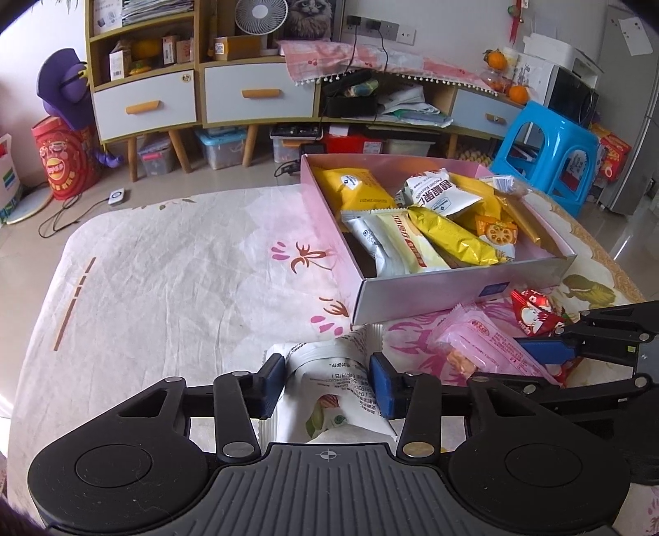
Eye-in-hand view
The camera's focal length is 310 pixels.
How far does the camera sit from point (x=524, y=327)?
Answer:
21.9 cm
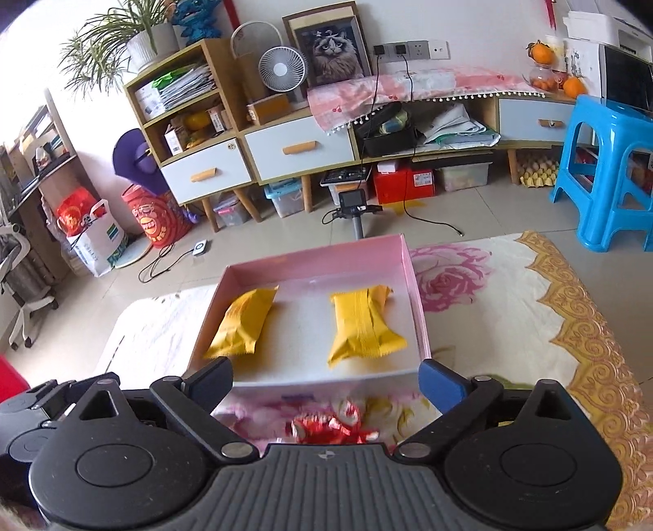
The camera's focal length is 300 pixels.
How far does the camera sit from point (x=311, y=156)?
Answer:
101.2 cm
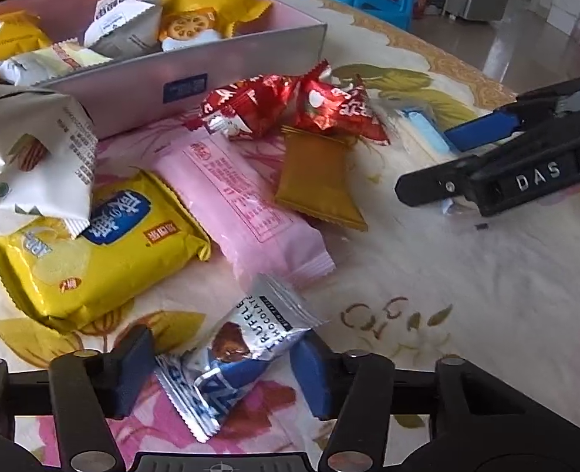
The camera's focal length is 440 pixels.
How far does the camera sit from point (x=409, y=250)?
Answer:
21.8 cm
